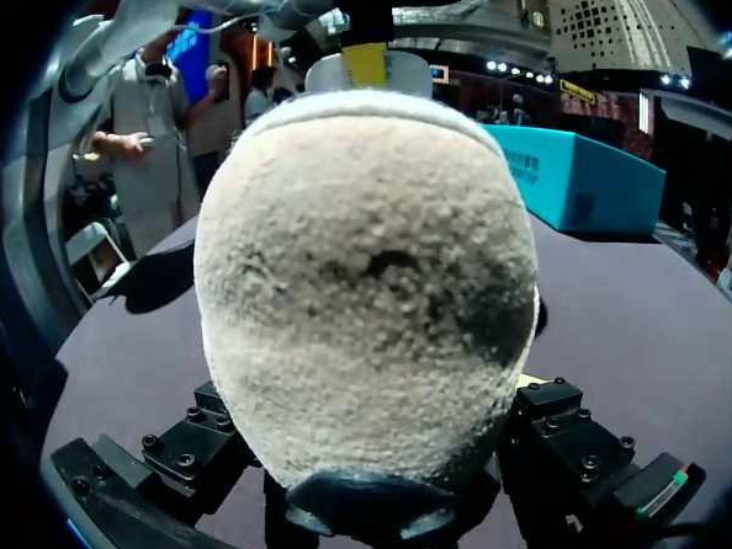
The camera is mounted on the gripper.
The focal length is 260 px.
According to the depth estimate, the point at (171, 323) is 176 mm from the camera.
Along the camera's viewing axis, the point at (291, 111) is 44 mm out.
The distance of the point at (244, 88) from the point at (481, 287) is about 4289 mm.
